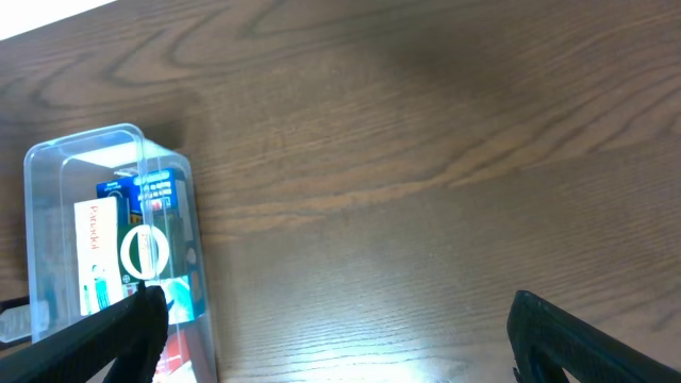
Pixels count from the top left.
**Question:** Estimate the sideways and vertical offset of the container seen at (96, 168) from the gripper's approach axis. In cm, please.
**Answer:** It's 28.6cm left and 7.3cm down in the gripper's frame.

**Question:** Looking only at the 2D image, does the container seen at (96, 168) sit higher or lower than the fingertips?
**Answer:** The container seen at (96, 168) is higher in the 2D image.

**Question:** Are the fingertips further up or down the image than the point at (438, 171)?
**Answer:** In the image, the fingertips appear further down.

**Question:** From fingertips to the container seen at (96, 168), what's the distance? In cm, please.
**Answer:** About 42.4cm from the container seen at (96, 168).

